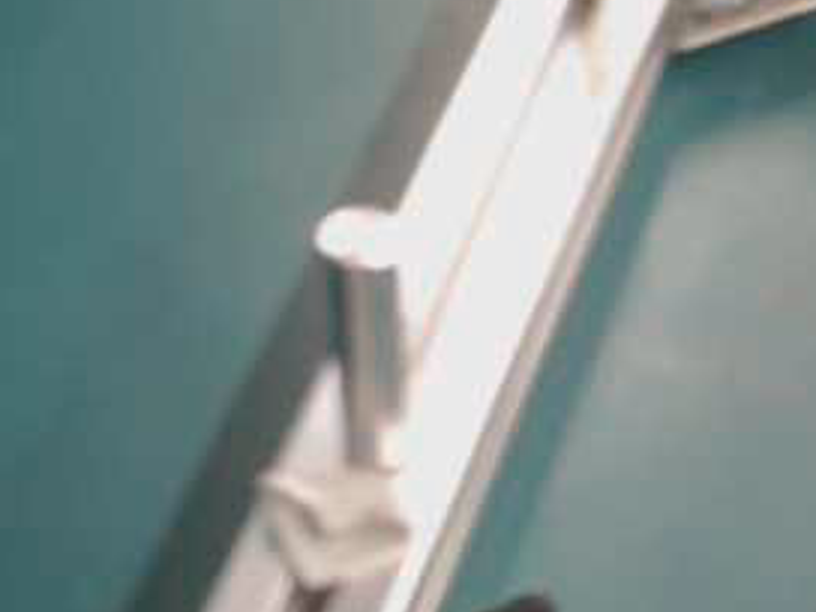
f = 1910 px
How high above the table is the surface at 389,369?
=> It's 54 mm up.
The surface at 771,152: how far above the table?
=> Its height is 0 mm.
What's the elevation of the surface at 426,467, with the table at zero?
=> Its height is 29 mm.
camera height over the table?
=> The camera is at 304 mm.
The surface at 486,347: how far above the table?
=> It's 27 mm up.
